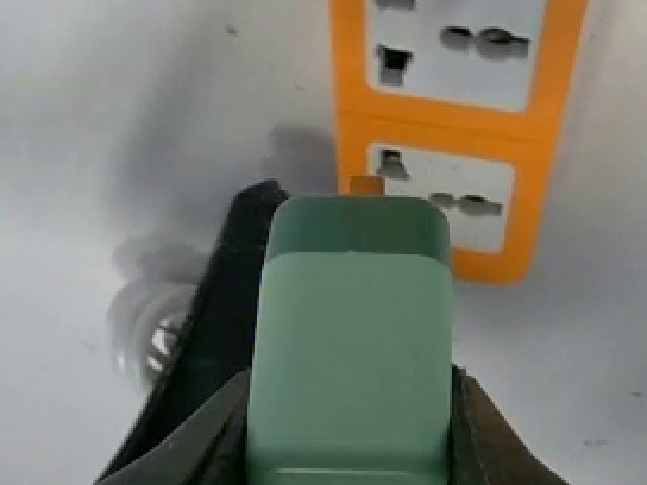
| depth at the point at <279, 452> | 0.115 meters |
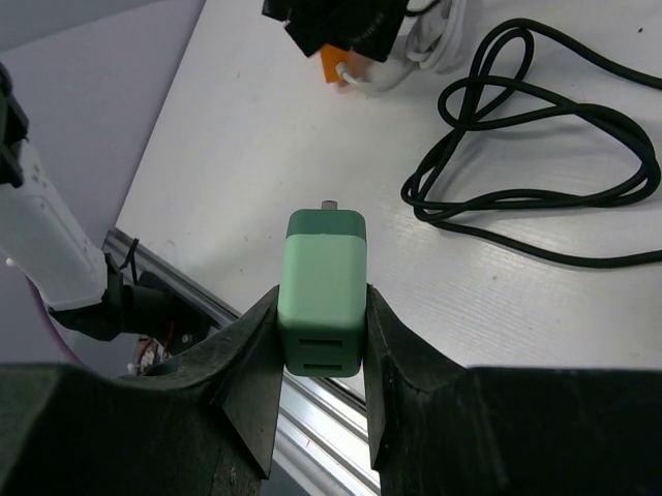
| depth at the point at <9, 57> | 0.603 meters |
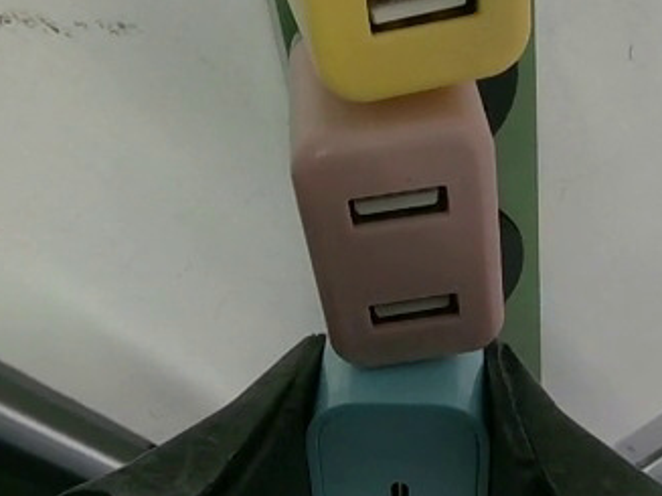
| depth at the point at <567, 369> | 0.254 meters |
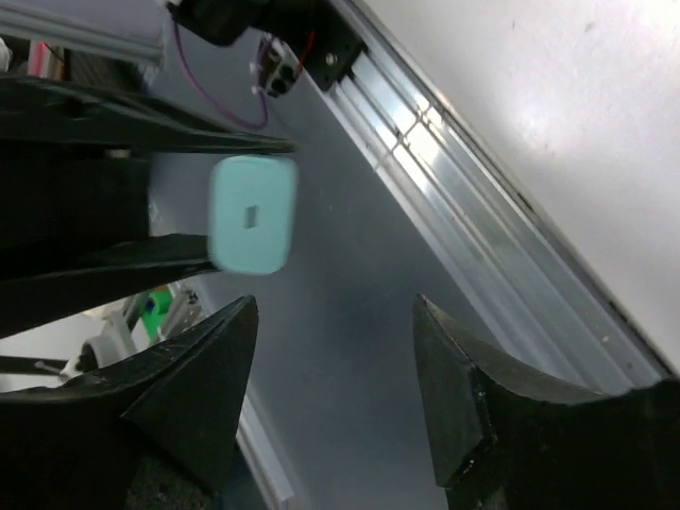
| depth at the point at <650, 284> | 0.298 meters |
